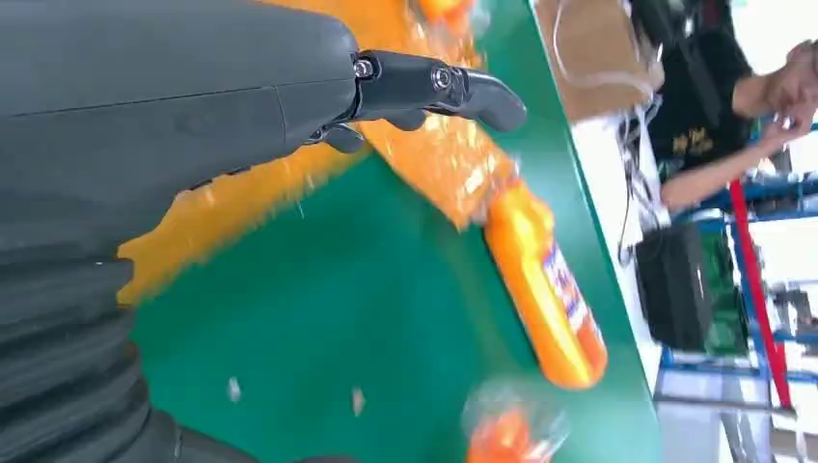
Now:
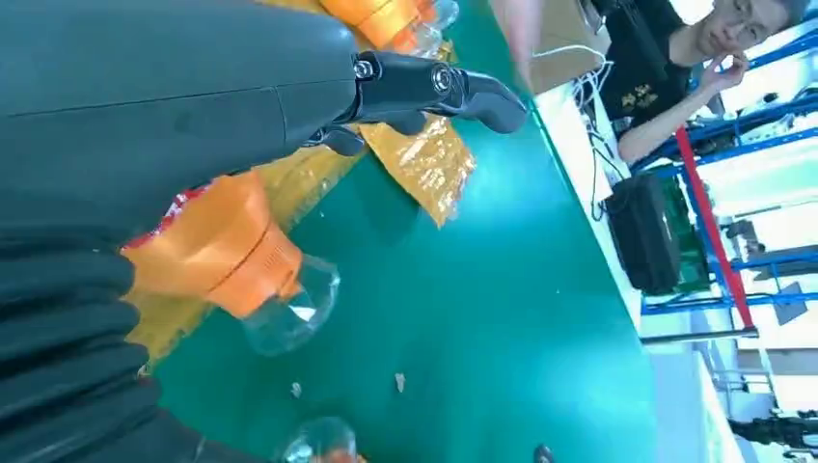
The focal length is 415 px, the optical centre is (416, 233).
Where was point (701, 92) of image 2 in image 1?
[762, 146]
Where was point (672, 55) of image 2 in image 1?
[736, 104]
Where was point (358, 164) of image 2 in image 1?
[355, 163]
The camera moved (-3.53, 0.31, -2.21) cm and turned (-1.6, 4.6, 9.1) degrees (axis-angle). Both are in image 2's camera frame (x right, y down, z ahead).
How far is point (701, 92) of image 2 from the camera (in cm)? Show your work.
Match in image 1: (762, 146)
Lens distortion: small
Without the rotation = (762, 146) rotated by (1.6, -4.6, -9.1) degrees = (694, 91)
Disparity in x = 694 - 701 = -7 px, too small to triangulate
Depth by eye ≈ 104.0 cm
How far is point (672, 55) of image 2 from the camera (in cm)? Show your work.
Match in image 1: (736, 104)
Lens distortion: small
Without the rotation = (736, 104) rotated by (1.6, -4.6, -9.1) degrees = (665, 54)
Disparity in x = 665 - 672 = -7 px, too small to triangulate
Depth by eye ≈ 112.9 cm
